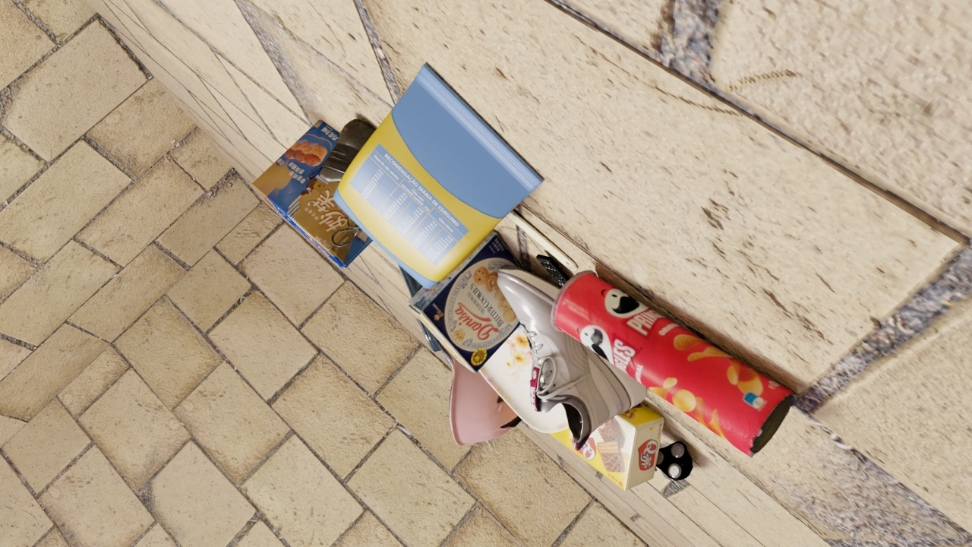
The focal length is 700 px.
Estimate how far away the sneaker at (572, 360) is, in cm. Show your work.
Opposite edges: (498, 271), (623, 412)
Actual size across the line of sight ≈ 24.3 cm
Apparent size = √((623 - 498)² + (412 - 271)²) = 188 px
Distance from the camera = focal length · actual size / apparent size = 700 · 24.3 / 188 = 90.5 cm
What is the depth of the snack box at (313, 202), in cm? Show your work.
Opposite edges: (374, 127), (284, 219)
Actual size across the line of sight ≈ 20.2 cm
Apparent size = √((374 - 284)² + (219 - 127)²) = 129 px
Distance from the camera = focal length · actual size / apparent size = 700 · 20.2 / 129 = 109.6 cm
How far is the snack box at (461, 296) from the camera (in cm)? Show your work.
Opposite edges: (430, 332), (516, 262)
Actual size across the line of sight ≈ 14.8 cm
Apparent size = √((516 - 430)² + (332 - 262)²) = 111 px
Distance from the camera = focal length · actual size / apparent size = 700 · 14.8 / 111 = 93.3 cm
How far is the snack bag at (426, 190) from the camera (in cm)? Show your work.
Opposite edges: (375, 129), (486, 237)
Actual size across the line of sight ≈ 16.0 cm
Apparent size = √((486 - 375)² + (237 - 129)²) = 155 px
Distance from the camera = focal length · actual size / apparent size = 700 · 16.0 / 155 = 72.3 cm
